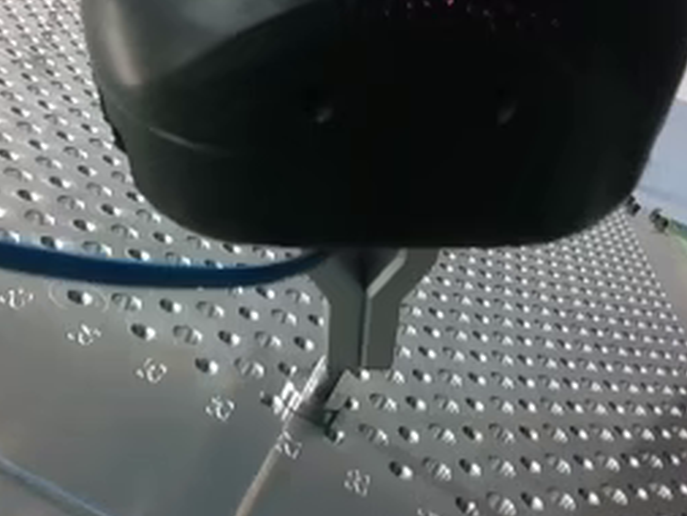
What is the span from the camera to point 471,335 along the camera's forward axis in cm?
32.9

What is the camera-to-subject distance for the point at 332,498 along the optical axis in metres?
0.197

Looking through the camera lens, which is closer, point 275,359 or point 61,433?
point 61,433

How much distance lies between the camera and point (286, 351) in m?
0.249

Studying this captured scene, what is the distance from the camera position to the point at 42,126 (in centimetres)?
31.6

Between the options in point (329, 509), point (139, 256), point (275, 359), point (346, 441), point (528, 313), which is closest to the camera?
point (329, 509)

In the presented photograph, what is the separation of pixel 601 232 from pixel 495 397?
37.5cm

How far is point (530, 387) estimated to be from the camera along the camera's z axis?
0.310 meters

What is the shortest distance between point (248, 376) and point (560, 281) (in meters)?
0.273

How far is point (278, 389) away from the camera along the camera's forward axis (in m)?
0.228

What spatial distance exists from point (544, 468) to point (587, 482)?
0.017 metres

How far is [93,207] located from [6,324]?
0.084m

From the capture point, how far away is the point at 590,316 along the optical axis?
42.7 cm

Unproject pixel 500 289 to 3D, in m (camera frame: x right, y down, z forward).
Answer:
(0.075, 0.015, 0.398)

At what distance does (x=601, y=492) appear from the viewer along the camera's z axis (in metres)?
0.263

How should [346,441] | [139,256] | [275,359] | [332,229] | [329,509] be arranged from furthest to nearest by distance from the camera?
1. [139,256]
2. [275,359]
3. [346,441]
4. [329,509]
5. [332,229]

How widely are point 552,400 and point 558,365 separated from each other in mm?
37

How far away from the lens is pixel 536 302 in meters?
0.405

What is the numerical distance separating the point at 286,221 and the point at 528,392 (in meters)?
0.235

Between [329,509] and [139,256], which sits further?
[139,256]

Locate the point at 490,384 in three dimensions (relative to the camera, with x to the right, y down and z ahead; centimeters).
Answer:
(5.3, 4.5, 29.7)

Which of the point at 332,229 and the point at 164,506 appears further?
the point at 164,506

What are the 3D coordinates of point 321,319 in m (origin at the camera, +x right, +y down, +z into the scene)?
(-0.007, 0.021, 0.280)
